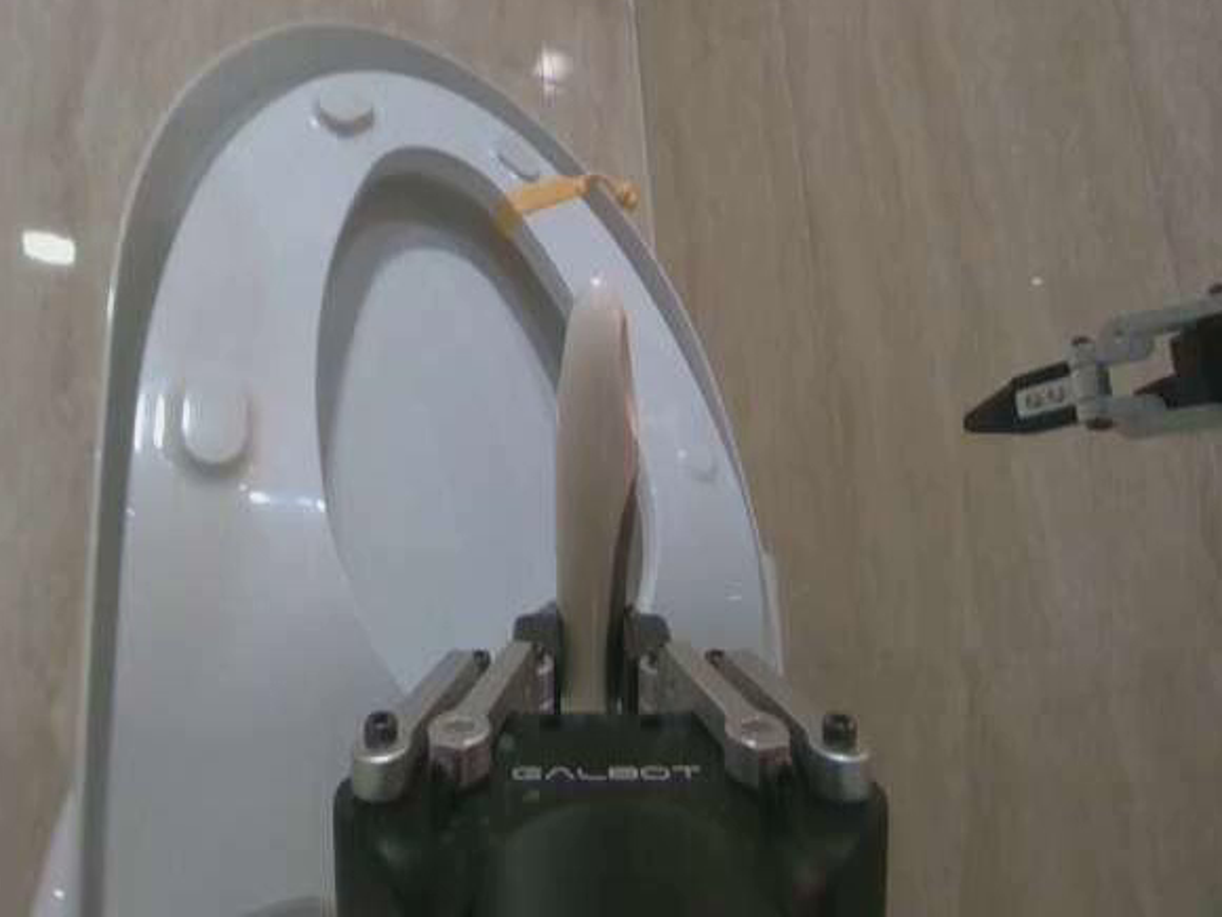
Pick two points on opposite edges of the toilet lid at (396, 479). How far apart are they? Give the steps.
Real span ≈ 37.3 cm
Edge pixels: (101, 464), (747, 497)
Span in pixels = √((747 − 101)² + (497 − 464)²) = 647 px
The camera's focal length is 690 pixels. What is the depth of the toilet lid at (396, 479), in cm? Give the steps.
Depth = focal length × real span / span in pixels = 690 × 37.3 / 647 = 39.8 cm
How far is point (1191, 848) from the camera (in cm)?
53.3
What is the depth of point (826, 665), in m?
0.81
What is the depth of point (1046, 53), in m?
0.62
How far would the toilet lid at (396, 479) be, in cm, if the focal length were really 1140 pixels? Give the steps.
Depth = focal length × real span / span in pixels = 1140 × 37.3 / 647 = 65.7 cm
